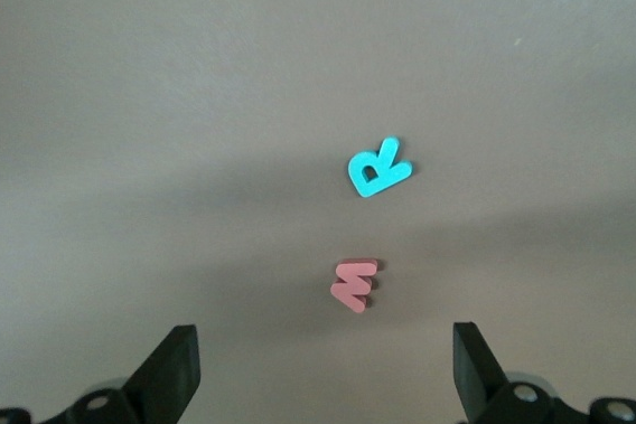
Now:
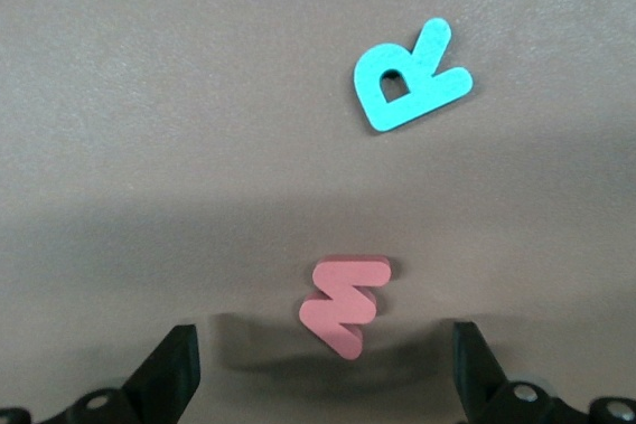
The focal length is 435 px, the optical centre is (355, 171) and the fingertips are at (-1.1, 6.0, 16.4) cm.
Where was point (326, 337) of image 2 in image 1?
[345, 301]
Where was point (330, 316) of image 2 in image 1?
[347, 291]
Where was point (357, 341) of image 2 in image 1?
[362, 304]
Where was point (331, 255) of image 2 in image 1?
[344, 259]
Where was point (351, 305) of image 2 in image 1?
[357, 286]
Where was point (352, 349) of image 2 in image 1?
[359, 307]
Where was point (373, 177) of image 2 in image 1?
[364, 218]
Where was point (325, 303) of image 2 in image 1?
[343, 285]
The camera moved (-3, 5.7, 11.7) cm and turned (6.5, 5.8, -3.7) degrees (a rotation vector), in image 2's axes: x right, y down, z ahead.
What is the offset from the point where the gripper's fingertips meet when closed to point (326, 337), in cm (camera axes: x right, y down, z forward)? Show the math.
Same point in image 1: (345, 301)
Lens distortion: small
Corrected for the turn = (345, 301) rotated by (-6.5, -5.8, 3.7) degrees = (289, 356)
Disparity in x = 289 - 326 = -37 px
Pixels from centre = 289 - 355 = -66 px
Depth = (focal length × move right - pixels from centre × move ahead) / disparity = (435 × (-3) - (-66) × 11.7) / (-37) = (-1305 - (-772.2)) / (-37) = -532.8 / (-37) = 14.4 cm
Right of the camera = (x - centre x) × depth / focal length = (326 - 355) × 14.4 / 435 = -1.0 cm
Down from the camera = (y - centre y) × depth / focal length = (337 - 171) × 14.4 / 435 = 5.5 cm
Offset = (right, down, depth) - fingertips = (-1.0, 5.5, 14.4) - (-1.1, 6.0, 16.4) = (0.1, -0.5, -2.0) cm
Would closing now pinch that exact spot? yes
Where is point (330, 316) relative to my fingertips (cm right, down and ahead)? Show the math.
Same point in image 1: (347, 291)
Lens distortion: small
Corrected for the turn = (347, 291) rotated by (-6.5, -5.8, 3.7) degrees = (292, 345)
Disparity in x = 292 - 330 = -38 px
Pixels from centre = 292 - 355 = -63 px
Depth = (focal length × move right - pixels from centre × move ahead) / disparity = (435 × (-3) - (-63) × 11.7) / (-38) = (-1305 - (-737.1)) / (-38) = -567.9 / (-38) = 14.9 cm
Right of the camera = (x - centre x) × depth / focal length = (330 - 355) × 14.9 / 435 = -0.9 cm
Down from the camera = (y - centre y) × depth / focal length = (316 - 171) × 14.9 / 435 = 5.0 cm
Offset = (right, down, depth) - fingertips = (-0.9, 5.0, 14.9) - (-1.1, 6.0, 16.4) = (0.2, -1.0, -1.5) cm
Would closing now pinch that exact spot? maybe
